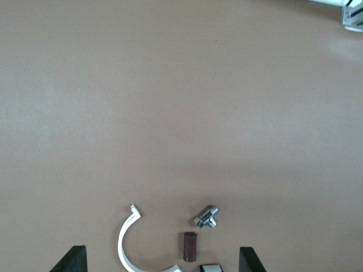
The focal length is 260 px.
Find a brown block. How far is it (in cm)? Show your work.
Position in the image: (189, 246)
Opposite edges: (189, 232), (189, 262)
Size in pixels = 262 − 232 = 30 px
Actual size ≈ 6.7 cm
Depth = focal length × actual size ÷ size in pixels = 260 × 6.7 ÷ 30 = 58.1 cm
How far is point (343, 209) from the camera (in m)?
0.66
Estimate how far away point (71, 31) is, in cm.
51.3
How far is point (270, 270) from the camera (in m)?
0.64
